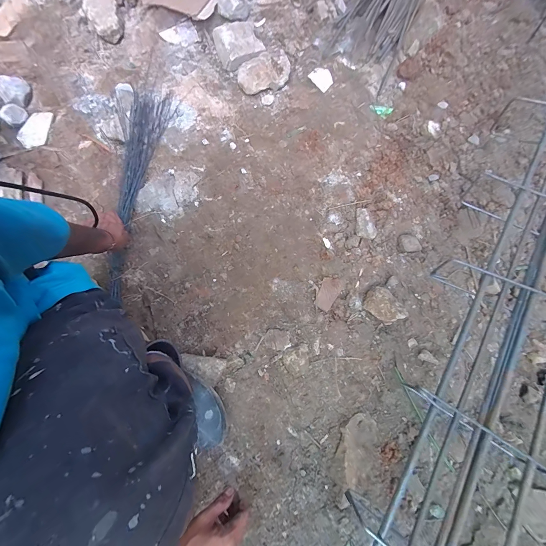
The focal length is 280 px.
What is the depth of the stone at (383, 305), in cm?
62.0
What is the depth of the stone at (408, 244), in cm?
67.7
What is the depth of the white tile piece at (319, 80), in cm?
79.0
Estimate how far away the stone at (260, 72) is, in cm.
75.4
